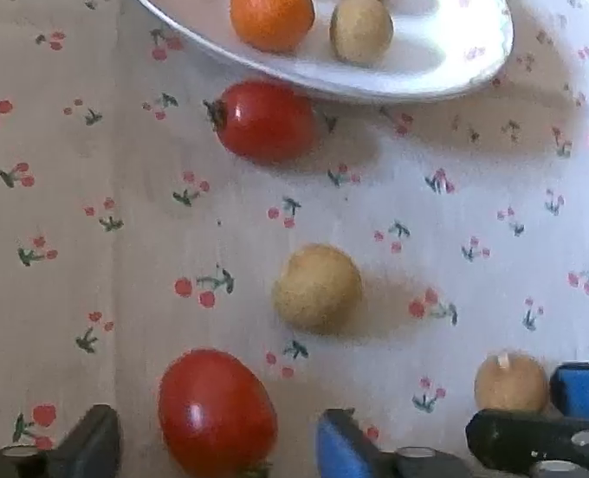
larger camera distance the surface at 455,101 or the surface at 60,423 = the surface at 455,101
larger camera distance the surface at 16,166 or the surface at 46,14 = the surface at 46,14
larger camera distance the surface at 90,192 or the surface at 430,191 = the surface at 430,191
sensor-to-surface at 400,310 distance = 21.9 centimeters
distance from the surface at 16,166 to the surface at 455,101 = 18.6 centimeters
